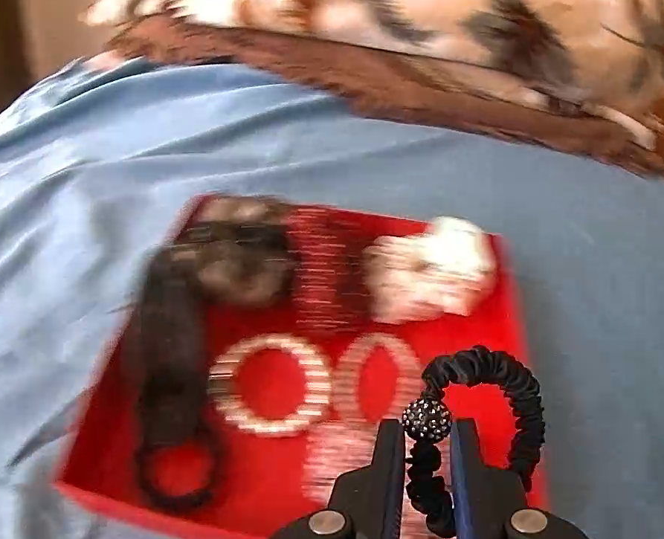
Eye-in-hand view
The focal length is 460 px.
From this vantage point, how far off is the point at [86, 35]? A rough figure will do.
about 827 mm

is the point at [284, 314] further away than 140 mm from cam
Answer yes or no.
yes

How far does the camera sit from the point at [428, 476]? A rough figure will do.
about 114 mm

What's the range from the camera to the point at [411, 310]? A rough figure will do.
about 288 mm

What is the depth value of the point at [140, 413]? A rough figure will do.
about 223 mm

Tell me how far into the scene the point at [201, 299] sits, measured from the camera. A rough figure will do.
about 255 mm

